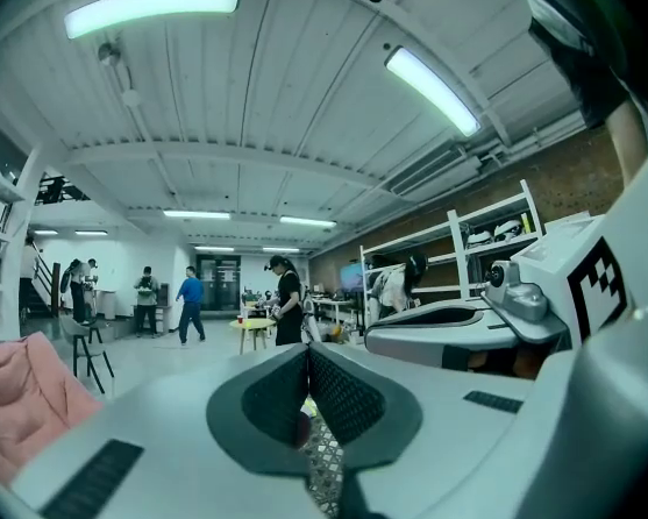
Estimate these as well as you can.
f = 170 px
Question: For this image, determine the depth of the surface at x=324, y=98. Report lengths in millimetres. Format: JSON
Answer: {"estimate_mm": 1407}

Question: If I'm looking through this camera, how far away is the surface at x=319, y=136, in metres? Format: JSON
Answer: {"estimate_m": 1.931}

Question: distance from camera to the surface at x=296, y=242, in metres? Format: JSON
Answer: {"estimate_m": 5.427}

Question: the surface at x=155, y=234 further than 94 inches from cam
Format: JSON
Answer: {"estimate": true}

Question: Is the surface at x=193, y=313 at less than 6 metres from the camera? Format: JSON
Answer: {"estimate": true}

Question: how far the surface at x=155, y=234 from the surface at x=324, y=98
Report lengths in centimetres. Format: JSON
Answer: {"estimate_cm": 526.3}

